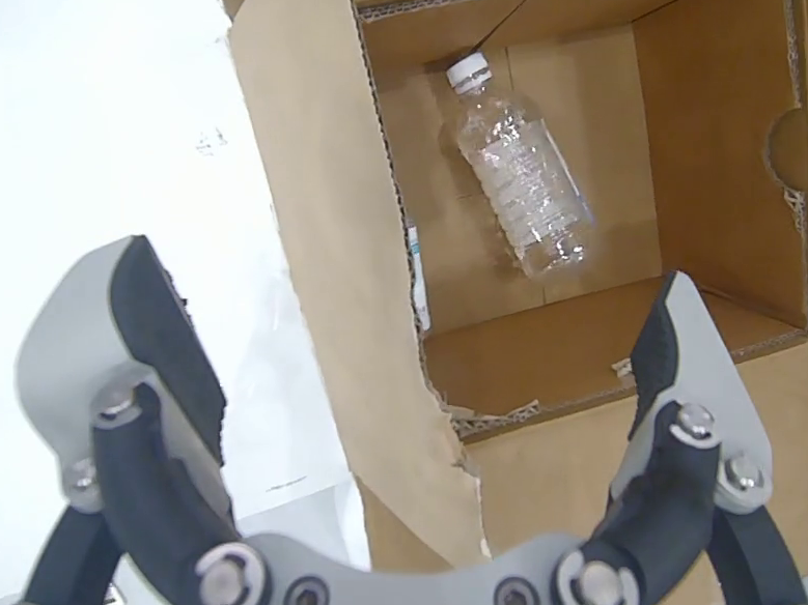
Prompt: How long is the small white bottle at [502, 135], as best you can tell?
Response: Maybe 17.5 cm.

